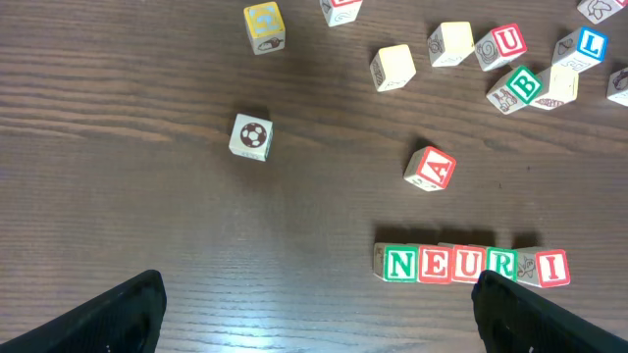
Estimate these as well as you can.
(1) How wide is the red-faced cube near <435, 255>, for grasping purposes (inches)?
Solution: 1.0
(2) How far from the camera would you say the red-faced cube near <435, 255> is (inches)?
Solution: 10.7
